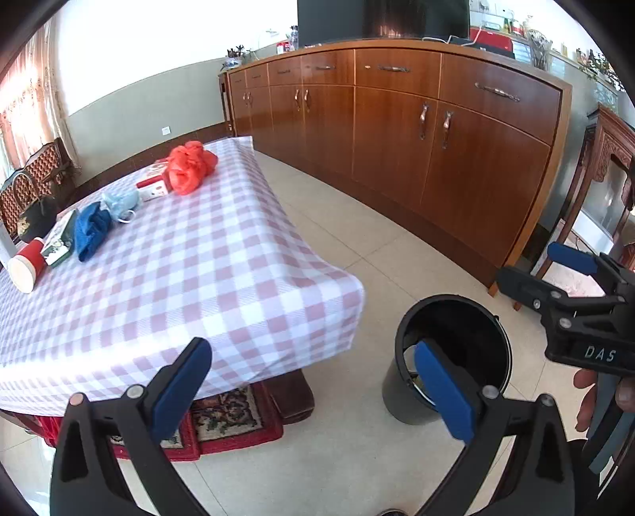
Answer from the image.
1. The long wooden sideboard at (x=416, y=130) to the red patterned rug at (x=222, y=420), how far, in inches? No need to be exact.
39
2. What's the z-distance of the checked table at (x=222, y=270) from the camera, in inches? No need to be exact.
7
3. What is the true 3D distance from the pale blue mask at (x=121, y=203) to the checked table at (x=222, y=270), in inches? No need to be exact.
9
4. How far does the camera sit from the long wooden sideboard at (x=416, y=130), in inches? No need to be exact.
27
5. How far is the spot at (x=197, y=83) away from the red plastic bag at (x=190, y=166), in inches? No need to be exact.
99
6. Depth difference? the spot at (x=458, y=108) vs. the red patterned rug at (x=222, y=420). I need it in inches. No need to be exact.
4
